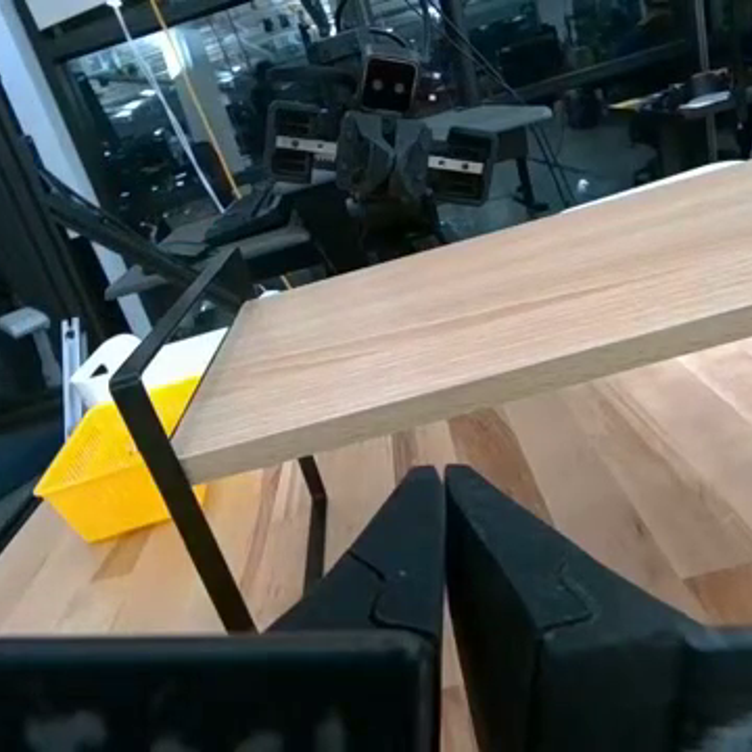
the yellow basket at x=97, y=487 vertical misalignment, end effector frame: 18.8 cm down.
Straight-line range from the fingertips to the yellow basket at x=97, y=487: 43.6 cm.
